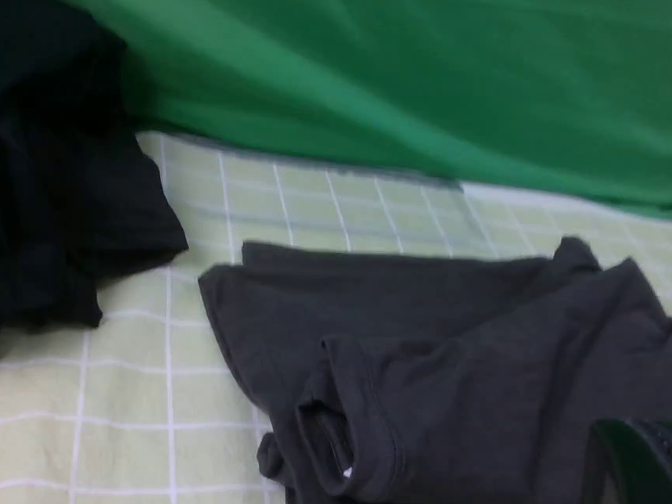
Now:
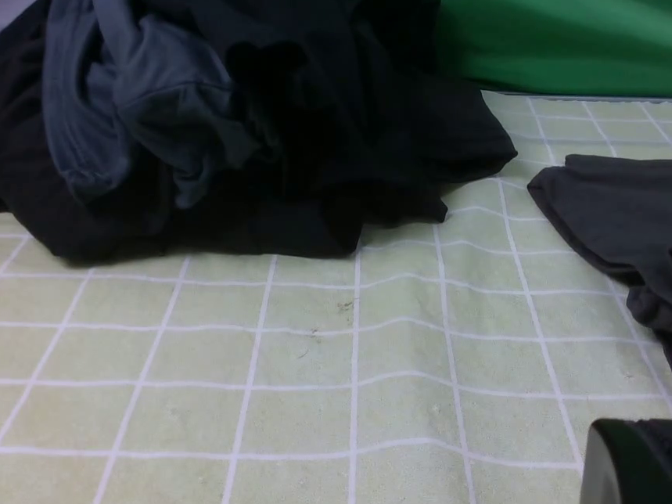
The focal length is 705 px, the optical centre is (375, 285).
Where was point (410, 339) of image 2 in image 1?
[27, 503]
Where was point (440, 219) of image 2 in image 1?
[94, 325]
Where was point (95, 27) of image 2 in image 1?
out of view
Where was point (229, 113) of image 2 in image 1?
out of view
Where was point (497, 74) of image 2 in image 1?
[192, 121]
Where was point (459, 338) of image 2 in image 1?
[85, 495]
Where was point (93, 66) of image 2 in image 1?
out of view
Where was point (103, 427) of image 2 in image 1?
out of view
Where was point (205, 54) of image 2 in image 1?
out of view
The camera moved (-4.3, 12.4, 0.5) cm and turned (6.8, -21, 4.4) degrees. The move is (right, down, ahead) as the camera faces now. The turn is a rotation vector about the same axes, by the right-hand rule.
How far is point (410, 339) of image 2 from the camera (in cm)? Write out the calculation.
Same point in image 1: (27, 503)
Lens distortion: small
Without the rotation = (27, 503) rotated by (-6.8, 21, -4.4) degrees = (321, 588)
Parallax in y = 588 − 339 = 249 px
Pixels from centre = 588 − 285 = 303 px
Depth = (focal length × move down − pixels from centre × move ahead) ÷ parallax = (705 × 12.4 − 303 × 0.5) ÷ 249 = (8742 − 151.5) ÷ 249 = 8590.5 ÷ 249 = 34.5 cm
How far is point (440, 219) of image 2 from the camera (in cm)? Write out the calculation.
Same point in image 1: (94, 325)
Lens distortion: small
Without the rotation = (94, 325) rotated by (-6.8, 21, -4.4) degrees = (371, 416)
Parallax in y = 416 − 219 = 197 px
Pixels from centre = 416 − 285 = 131 px
Depth = (focal length × move down − pixels from centre × move ahead) ÷ parallax = (705 × 12.4 − 131 × 0.5) ÷ 197 = (8742 − 65.5) ÷ 197 = 8676.5 ÷ 197 = 44.0 cm
